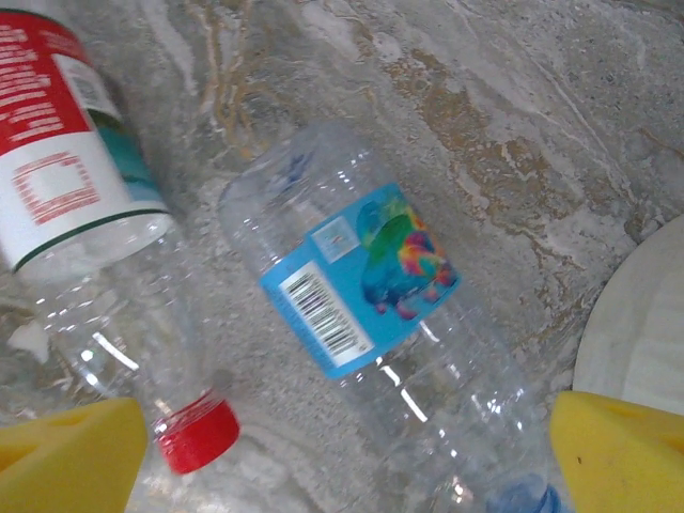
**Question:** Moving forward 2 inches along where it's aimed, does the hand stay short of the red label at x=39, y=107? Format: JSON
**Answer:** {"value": true}

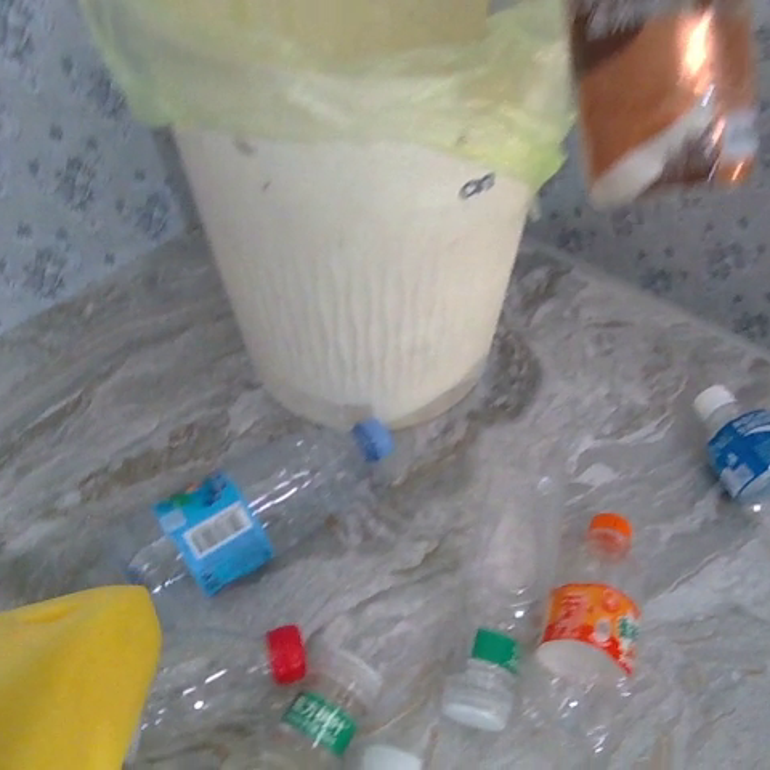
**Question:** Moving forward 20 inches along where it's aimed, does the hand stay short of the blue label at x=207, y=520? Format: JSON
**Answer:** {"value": false}

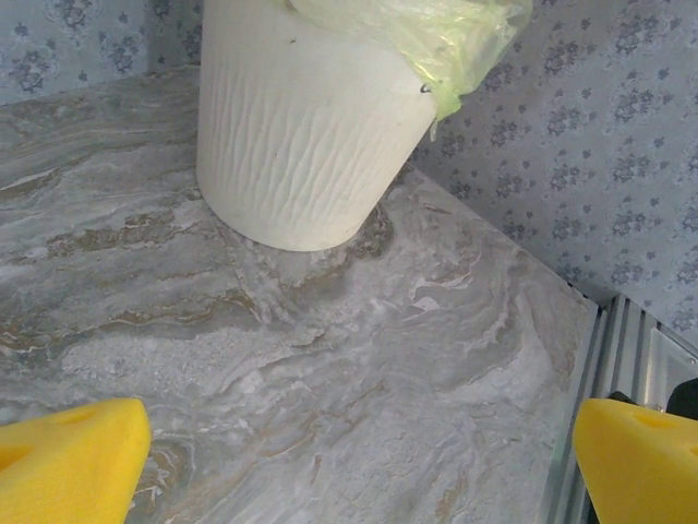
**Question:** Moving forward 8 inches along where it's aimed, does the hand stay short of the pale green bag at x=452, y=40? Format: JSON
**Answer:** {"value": true}

